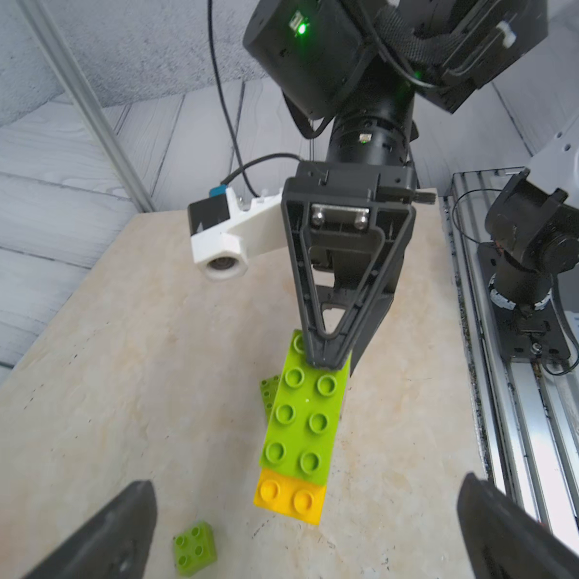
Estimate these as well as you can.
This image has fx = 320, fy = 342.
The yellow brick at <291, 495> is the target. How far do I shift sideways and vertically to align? 0.4 centimetres left, then 4.9 centimetres down.
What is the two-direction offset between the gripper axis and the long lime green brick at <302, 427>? 0.1 centimetres right, then 2.7 centimetres down.
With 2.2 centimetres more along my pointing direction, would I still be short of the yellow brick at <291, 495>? Yes.
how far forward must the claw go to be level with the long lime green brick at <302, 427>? 4.9 centimetres.
